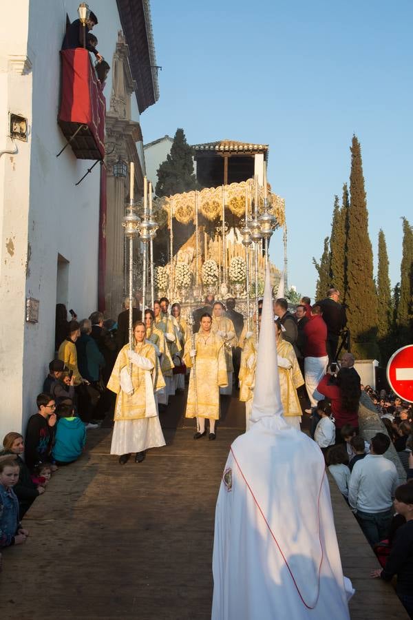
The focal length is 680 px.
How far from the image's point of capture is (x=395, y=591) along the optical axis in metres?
5.15

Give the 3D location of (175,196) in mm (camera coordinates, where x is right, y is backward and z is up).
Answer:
(-918, -20031, 3318)

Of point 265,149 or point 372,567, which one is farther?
point 265,149

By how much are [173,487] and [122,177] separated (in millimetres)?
11437

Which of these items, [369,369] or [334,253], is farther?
[334,253]

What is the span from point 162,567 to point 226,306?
8.95 metres

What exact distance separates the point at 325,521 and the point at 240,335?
9685 mm

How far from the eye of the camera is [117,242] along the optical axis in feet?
55.7

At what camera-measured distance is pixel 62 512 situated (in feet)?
22.0

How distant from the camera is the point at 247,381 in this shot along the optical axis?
9.09m

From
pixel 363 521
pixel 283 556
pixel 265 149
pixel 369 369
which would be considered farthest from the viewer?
pixel 265 149

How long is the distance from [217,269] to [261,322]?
1439 cm

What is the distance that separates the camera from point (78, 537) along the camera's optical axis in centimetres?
616

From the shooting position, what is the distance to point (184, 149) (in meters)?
27.3

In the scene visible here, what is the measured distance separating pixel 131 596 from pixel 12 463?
4.78 feet

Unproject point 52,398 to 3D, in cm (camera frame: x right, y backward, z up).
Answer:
(-189, -838, -108)

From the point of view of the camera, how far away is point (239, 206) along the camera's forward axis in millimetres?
20062

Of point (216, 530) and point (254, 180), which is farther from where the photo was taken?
point (254, 180)

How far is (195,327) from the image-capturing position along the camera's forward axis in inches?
526

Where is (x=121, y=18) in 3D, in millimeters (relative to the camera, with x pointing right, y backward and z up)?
(-2404, -19328, 8243)

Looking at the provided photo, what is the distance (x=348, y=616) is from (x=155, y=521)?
2.92m

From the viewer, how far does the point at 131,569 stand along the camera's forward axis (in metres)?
5.54

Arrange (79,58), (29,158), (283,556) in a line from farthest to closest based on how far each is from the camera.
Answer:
(79,58) → (29,158) → (283,556)
